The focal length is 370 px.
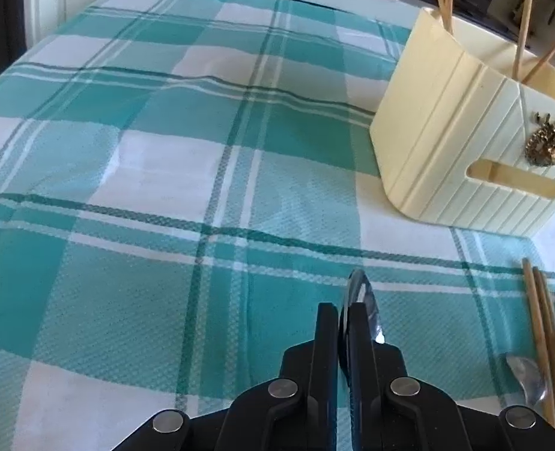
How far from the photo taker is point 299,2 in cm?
54.3

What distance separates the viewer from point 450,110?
19.4cm

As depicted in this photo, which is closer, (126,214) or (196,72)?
(126,214)

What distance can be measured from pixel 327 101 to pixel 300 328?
9.09 inches

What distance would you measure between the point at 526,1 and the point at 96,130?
38.9 centimetres

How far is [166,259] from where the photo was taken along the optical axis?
7.74 inches

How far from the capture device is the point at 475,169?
21.5cm

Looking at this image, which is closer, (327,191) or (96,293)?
(96,293)

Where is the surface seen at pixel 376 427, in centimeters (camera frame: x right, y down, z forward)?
(2.0, 4.4, 6.9)

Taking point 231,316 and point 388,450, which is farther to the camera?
point 231,316

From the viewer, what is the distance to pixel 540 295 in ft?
0.729

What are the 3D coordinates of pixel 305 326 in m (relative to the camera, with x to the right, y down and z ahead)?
(0.014, 0.052, 0.186)

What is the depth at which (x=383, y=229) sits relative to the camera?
0.242 meters

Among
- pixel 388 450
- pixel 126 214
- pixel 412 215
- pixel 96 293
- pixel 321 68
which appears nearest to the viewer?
pixel 388 450

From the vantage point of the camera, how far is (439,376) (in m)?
0.176

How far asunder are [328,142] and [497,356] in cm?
20.5

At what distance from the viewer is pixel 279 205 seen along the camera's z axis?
23.8 centimetres

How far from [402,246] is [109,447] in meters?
0.207

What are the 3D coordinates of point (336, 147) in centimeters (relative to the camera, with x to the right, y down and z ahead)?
(4.7, -6.3, 29.1)

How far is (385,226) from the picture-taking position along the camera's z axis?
0.801 feet

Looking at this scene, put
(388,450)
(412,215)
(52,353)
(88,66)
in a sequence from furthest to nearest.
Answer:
1. (88,66)
2. (412,215)
3. (52,353)
4. (388,450)

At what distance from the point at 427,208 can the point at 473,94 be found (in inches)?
3.57

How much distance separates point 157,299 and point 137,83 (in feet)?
0.699
